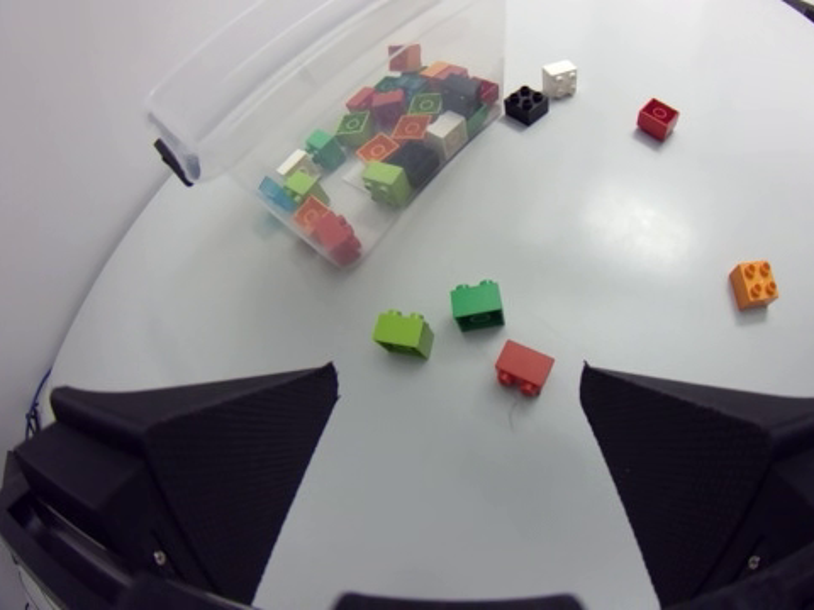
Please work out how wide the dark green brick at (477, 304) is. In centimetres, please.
3.2
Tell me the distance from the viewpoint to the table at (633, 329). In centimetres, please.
24.9
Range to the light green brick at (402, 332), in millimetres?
244
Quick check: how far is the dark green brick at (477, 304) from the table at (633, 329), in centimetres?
11.3
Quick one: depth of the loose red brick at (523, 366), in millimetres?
222
